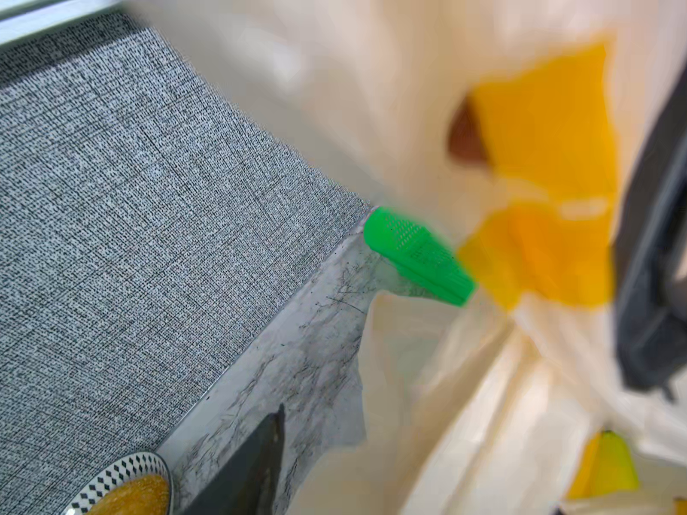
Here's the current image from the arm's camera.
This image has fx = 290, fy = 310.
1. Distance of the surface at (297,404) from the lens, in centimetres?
41.7 cm from the camera.
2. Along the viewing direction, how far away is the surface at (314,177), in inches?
Roughly 24.3 in.
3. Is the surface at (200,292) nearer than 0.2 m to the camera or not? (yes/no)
No
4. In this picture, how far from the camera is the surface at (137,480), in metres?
About 0.383 m from the camera.
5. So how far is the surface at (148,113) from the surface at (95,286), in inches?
Roughly 9.2 in in a straight line.
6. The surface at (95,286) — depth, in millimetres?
Its depth is about 423 mm.
